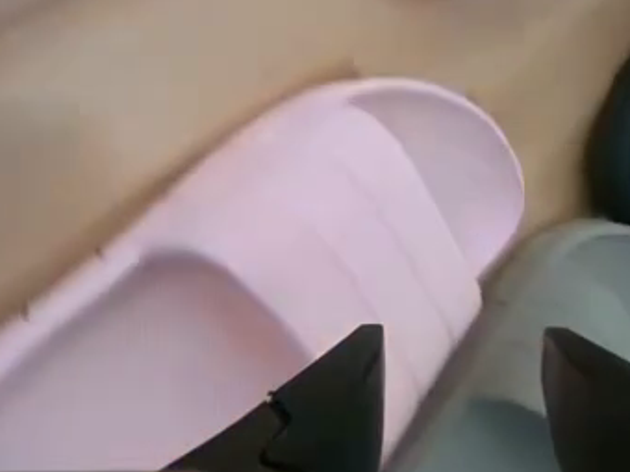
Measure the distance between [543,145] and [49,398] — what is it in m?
0.239

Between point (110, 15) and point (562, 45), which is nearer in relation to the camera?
point (110, 15)

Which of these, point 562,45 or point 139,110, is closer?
point 139,110

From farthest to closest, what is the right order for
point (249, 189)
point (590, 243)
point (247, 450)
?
point (590, 243) > point (249, 189) > point (247, 450)

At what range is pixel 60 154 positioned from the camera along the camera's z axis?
0.183 metres

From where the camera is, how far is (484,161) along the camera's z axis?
0.756 feet

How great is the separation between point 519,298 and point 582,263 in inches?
1.87

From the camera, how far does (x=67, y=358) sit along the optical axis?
17.7cm

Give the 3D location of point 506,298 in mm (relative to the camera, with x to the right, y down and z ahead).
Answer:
(88, 29, 264)

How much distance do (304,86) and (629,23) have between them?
21.0 cm

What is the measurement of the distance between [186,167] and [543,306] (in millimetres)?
168

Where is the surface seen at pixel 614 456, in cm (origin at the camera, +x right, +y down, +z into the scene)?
(3.8, 2.8, 7.1)

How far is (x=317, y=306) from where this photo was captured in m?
0.171

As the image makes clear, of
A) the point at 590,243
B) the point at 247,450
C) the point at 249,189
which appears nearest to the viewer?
the point at 247,450

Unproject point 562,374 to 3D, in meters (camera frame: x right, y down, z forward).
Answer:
(0.038, 0.021, 0.087)

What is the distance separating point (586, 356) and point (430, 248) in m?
0.113

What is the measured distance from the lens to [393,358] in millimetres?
187

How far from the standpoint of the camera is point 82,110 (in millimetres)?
184

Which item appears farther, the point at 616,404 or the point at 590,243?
the point at 590,243

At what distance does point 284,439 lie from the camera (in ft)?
0.211

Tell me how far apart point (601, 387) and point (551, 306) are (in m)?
0.206

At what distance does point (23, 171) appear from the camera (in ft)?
0.590

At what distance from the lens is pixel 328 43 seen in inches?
8.64
